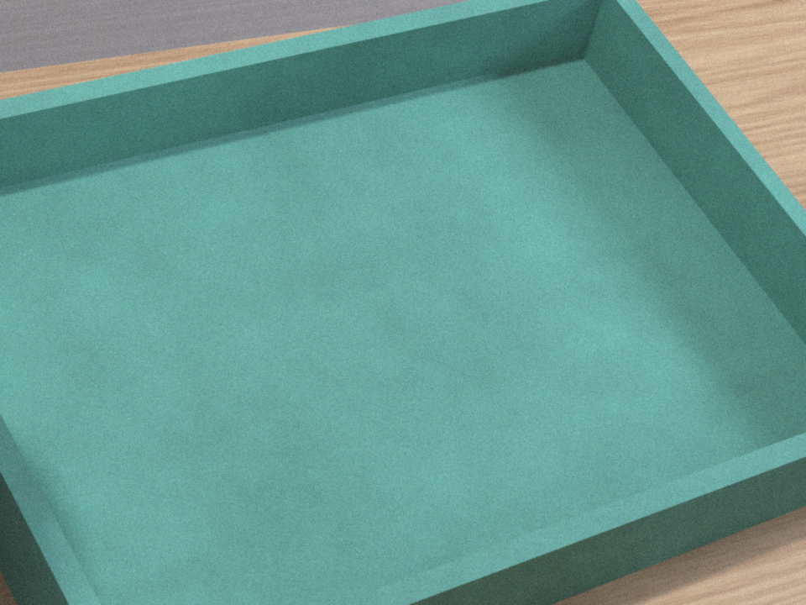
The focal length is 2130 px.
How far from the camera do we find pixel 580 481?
0.581 m

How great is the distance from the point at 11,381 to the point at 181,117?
0.336ft

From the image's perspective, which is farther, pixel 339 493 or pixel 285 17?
pixel 285 17

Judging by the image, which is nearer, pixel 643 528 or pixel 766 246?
pixel 643 528

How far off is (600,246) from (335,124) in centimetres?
8.8

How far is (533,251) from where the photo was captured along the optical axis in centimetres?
63.3

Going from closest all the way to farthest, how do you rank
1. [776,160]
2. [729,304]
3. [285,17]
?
[729,304] → [776,160] → [285,17]

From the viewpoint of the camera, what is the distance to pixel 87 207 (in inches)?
23.66

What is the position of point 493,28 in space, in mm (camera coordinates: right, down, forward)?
(28, -85, 661)

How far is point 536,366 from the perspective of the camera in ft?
1.981

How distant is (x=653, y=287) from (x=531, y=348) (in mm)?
50

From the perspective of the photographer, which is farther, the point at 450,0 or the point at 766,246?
the point at 450,0

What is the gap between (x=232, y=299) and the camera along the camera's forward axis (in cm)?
59.2

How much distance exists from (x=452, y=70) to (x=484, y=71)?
14 millimetres

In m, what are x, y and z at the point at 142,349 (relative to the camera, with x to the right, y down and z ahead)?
(-0.070, 0.013, 0.573)

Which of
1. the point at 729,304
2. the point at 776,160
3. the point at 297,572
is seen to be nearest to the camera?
the point at 297,572

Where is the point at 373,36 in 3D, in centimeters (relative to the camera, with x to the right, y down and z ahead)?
(-0.9, -7.9, 63.4)

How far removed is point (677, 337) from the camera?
62.5cm

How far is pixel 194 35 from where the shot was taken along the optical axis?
0.869m

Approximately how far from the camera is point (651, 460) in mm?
592

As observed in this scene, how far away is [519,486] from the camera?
57.5cm

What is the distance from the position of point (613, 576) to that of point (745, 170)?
143 millimetres

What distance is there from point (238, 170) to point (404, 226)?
0.168 ft
